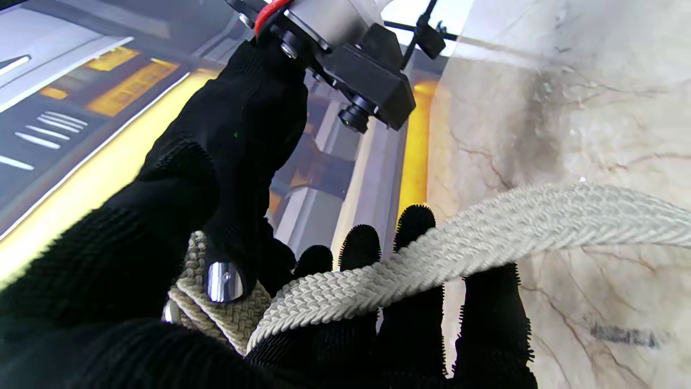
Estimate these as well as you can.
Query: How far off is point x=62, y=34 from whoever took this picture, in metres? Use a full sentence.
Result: From where the picture was taken, point x=62, y=34 is about 0.705 metres away.
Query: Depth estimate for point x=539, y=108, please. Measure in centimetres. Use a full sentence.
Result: The camera sees point x=539, y=108 at a depth of 30.4 centimetres.
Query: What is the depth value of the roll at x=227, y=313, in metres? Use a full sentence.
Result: Relative to the camera, the roll at x=227, y=313 sits at a depth of 0.129 metres.
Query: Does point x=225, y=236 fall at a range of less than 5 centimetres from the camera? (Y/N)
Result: N
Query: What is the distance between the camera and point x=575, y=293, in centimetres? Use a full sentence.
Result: Point x=575, y=293 is at a depth of 20.6 centimetres.
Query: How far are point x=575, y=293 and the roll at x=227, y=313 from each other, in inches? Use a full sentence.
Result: As the crow flies, point x=575, y=293 to the roll at x=227, y=313 is 9.1 inches.
